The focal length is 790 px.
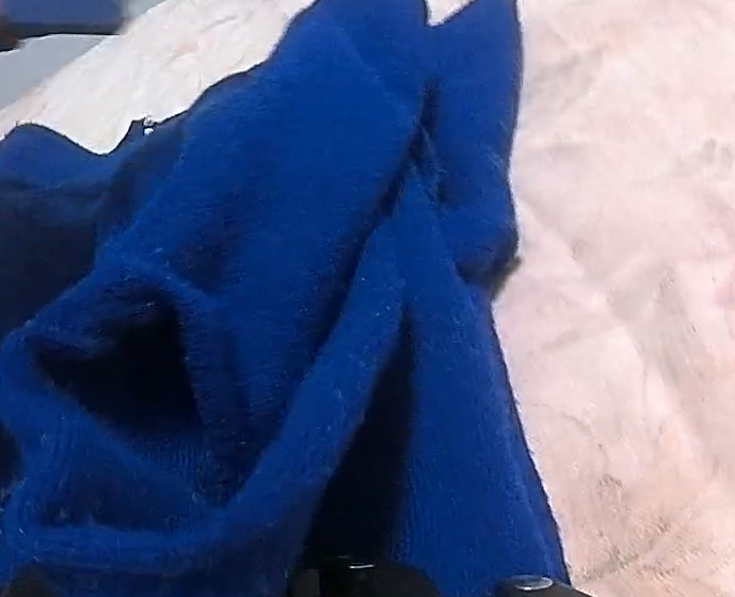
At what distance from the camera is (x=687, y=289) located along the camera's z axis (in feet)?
0.504

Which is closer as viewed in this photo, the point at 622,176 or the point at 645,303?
the point at 645,303

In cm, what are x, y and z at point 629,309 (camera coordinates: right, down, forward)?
(5.5, 0.2, 15.9)

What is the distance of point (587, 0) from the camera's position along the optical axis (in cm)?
25.7

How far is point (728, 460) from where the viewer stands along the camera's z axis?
12.3 cm

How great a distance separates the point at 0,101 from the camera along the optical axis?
4.588 feet

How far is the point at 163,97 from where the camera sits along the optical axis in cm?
42.1

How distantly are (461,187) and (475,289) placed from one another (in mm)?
33

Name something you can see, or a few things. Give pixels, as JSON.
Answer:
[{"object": "bright blue knitted garment", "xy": [249, 265]}]

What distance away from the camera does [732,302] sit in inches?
5.71

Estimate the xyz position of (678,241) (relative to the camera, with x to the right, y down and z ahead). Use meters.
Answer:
(0.069, -0.013, 0.164)

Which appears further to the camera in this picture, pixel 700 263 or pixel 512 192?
pixel 512 192

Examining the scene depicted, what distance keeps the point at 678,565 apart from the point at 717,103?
12.4 cm

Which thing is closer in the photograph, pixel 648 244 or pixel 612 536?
pixel 612 536

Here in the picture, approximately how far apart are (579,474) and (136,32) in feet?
1.886

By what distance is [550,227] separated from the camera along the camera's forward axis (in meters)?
0.190

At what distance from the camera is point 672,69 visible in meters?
0.208

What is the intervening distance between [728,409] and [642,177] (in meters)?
0.074
